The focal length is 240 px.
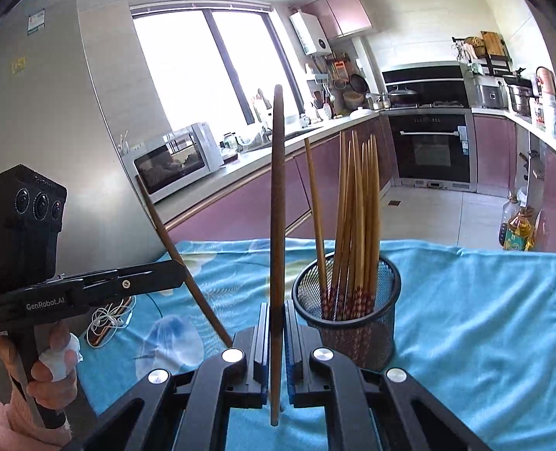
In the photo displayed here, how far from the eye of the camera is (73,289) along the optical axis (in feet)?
0.288

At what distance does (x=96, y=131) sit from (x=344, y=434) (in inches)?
29.33

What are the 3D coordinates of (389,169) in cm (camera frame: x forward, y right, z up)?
(221.1, 113.3, 59.7)

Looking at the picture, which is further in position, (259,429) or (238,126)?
(238,126)

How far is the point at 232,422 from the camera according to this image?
17.4 centimetres

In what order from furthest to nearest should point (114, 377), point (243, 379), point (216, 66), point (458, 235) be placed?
point (216, 66), point (458, 235), point (114, 377), point (243, 379)

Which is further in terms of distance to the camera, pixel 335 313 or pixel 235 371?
pixel 335 313

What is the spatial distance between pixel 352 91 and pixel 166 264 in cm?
287.7

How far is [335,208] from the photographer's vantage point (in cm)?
150.4

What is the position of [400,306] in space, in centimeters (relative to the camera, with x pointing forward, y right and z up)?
(24.6, 14.7, -9.3)

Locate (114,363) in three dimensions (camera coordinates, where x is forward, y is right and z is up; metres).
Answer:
(0.286, -0.285, -0.229)

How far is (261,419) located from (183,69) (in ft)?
6.178

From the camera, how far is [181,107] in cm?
138.1

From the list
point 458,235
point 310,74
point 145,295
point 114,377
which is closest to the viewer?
point 114,377

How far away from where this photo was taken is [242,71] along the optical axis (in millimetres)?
1738

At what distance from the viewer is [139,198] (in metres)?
0.602

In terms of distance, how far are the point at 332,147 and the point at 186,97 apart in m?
1.048

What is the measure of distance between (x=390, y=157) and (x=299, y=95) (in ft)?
3.641

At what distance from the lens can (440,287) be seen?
24.2 cm

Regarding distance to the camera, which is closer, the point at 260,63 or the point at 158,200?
the point at 158,200

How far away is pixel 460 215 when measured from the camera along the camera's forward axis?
4.882 ft

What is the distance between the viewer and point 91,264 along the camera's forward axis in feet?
1.576

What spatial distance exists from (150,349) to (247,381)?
0.335m
